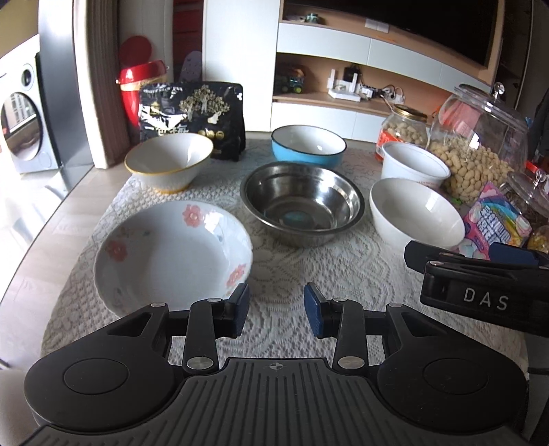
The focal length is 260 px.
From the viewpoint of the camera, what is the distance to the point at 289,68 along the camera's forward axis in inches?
61.26

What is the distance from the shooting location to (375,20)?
1207mm

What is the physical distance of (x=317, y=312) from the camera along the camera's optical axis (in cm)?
10.2

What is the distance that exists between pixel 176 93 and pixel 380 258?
1.529 ft

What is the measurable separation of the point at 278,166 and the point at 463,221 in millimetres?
328

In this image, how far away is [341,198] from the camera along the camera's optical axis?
387 millimetres

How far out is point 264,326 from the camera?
0.26 m

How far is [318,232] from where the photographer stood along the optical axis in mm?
293

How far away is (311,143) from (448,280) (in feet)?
1.47

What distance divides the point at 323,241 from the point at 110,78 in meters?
1.48

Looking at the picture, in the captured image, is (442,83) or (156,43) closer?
(156,43)

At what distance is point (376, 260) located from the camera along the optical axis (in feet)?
1.11

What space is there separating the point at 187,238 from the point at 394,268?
287mm

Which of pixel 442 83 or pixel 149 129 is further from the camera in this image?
pixel 442 83

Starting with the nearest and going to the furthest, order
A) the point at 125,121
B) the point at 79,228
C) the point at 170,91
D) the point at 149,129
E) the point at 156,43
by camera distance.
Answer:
the point at 170,91 < the point at 149,129 < the point at 79,228 < the point at 156,43 < the point at 125,121

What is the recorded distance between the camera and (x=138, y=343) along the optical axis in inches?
2.48

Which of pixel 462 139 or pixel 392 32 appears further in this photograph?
pixel 392 32

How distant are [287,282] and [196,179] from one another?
10.47 inches

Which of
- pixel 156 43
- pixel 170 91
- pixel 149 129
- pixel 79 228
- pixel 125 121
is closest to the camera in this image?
pixel 170 91

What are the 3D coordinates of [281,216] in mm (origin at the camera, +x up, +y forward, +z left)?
(14, 390, -9)

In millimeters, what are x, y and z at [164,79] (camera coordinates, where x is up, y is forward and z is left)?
(782, 1108, 589)

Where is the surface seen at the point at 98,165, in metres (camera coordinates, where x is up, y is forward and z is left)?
(0.360, 1.228, 1.045)

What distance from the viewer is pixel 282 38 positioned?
1.25m
